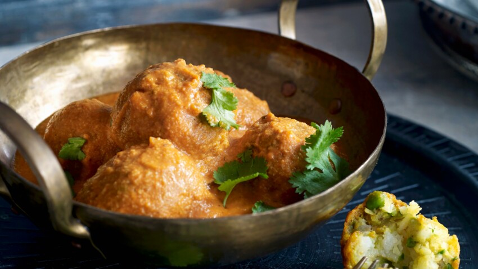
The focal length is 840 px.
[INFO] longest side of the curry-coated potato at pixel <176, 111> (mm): 59
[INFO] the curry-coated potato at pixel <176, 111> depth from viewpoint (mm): 328
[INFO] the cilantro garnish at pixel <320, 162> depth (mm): 334
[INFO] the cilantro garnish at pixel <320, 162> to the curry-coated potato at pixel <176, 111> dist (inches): 2.4
